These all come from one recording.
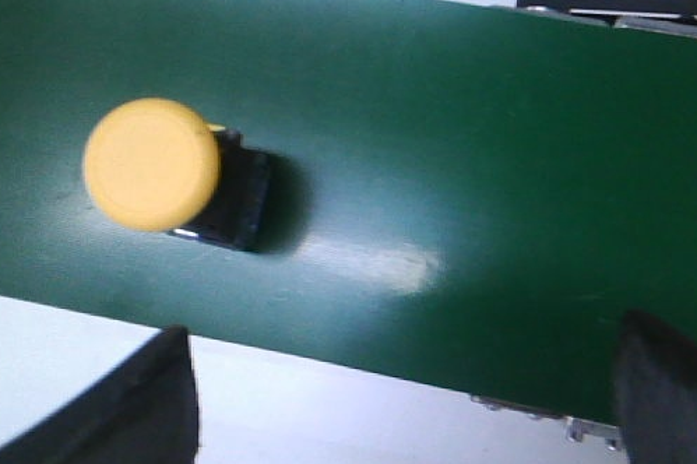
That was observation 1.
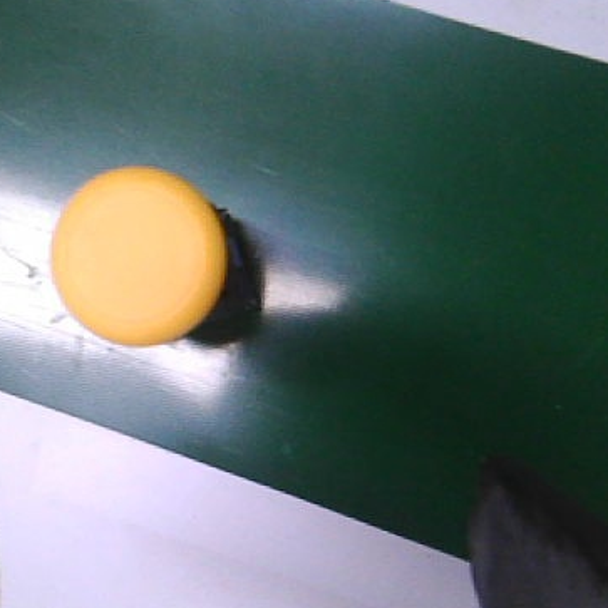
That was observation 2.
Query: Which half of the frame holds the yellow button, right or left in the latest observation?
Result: left
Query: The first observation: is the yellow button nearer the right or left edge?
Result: left
